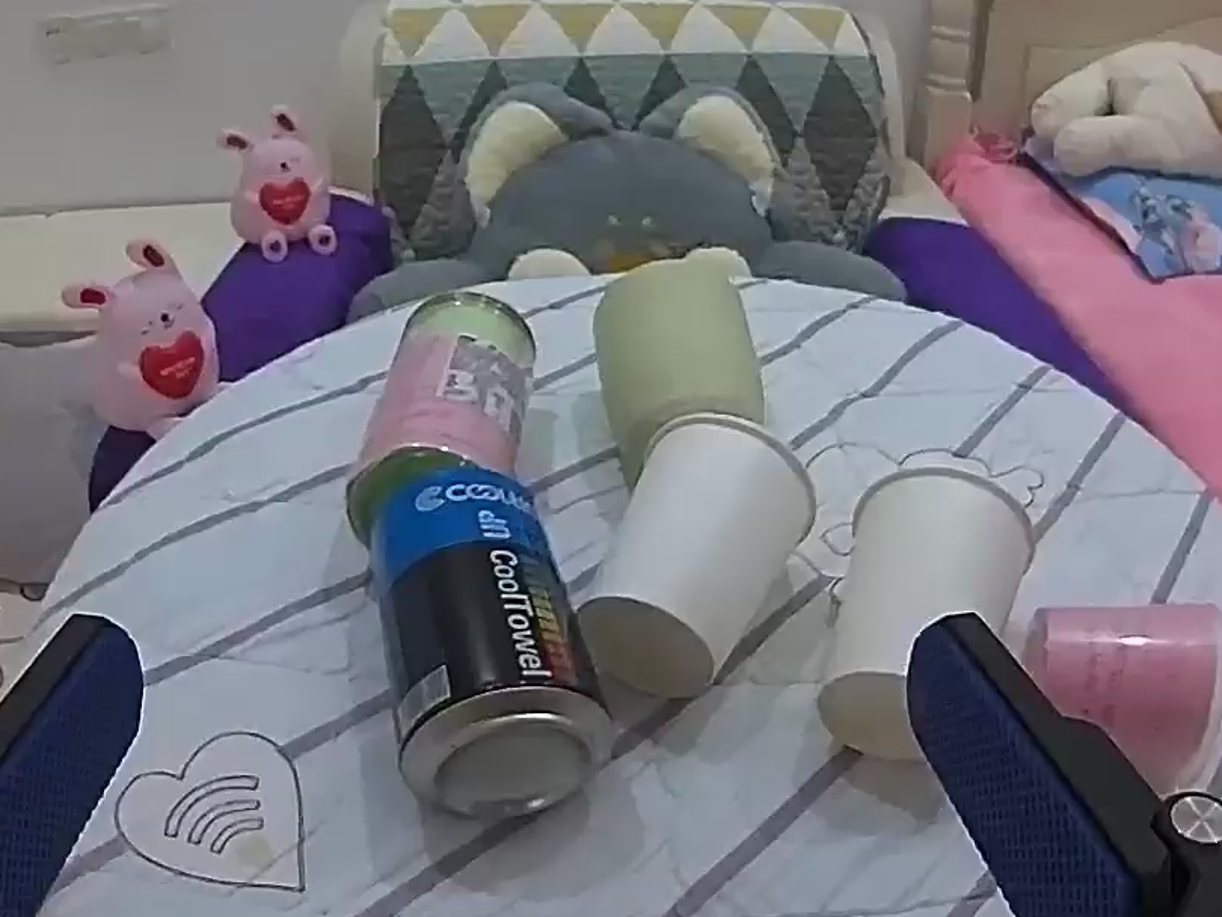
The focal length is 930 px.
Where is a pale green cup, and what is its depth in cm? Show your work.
Pixel: (676, 352)
Endpoints: (600, 385), (753, 341)
Size in pixels = sqrt((753 - 600)**2 + (385 - 341)**2) = 159 px
Real size ~ 7.2 cm
Distance = focal length * real size / size in pixels = 930 * 7.2 / 159 = 42.1 cm
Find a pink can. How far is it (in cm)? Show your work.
Pixel: (459, 379)
Endpoints: (377, 401), (517, 447)
Size in pixels = sqrt((517 - 377)**2 + (447 - 401)**2) = 147 px
Real size ~ 6.1 cm
Distance = focal length * real size / size in pixels = 930 * 6.1 / 147 = 38.6 cm
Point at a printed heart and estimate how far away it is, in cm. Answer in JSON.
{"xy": [224, 822], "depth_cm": 25.9}
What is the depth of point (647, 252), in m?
1.01
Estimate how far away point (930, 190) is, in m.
1.15
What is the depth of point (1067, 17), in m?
1.15
